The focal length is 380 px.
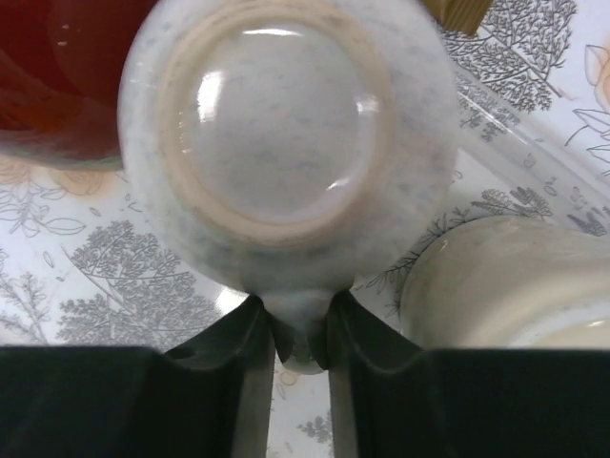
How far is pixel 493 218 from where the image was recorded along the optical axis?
159 millimetres

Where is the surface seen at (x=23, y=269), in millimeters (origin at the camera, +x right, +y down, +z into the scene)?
(-146, 19, 191)

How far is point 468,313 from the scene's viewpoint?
10.0 cm

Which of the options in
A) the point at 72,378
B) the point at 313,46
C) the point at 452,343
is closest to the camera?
the point at 72,378

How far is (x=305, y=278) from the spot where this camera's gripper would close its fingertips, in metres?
0.055

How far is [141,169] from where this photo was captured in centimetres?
8.8

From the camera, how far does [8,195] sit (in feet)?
0.604

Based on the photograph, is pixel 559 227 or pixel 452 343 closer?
pixel 452 343

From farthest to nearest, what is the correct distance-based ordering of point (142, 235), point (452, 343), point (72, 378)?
point (142, 235), point (452, 343), point (72, 378)

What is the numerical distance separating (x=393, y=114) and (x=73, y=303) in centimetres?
18.9

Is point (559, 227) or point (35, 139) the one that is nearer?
point (35, 139)

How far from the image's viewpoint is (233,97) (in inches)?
3.14

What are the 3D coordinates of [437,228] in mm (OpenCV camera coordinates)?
(59, -2, 168)

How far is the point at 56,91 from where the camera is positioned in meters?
0.105

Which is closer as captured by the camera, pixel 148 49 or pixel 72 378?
pixel 72 378

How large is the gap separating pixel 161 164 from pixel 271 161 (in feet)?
0.084

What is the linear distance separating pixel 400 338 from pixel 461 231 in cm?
9.1

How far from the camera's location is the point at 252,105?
80 millimetres

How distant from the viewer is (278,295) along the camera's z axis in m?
0.101

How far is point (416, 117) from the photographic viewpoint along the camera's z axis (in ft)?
0.276

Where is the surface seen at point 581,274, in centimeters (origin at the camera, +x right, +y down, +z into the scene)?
(6.8, 1.0, 9.1)

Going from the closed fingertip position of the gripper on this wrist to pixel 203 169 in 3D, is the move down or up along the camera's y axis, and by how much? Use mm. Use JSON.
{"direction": "up", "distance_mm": 33}

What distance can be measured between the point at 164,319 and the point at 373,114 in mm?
155

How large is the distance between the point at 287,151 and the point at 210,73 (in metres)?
0.023

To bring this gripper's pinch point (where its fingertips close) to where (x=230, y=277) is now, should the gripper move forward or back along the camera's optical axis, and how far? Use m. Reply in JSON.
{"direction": "back", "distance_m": 0.053}

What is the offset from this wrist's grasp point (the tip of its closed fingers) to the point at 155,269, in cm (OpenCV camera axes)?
(-7.2, -0.1, 3.5)

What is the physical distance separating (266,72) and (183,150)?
0.025m
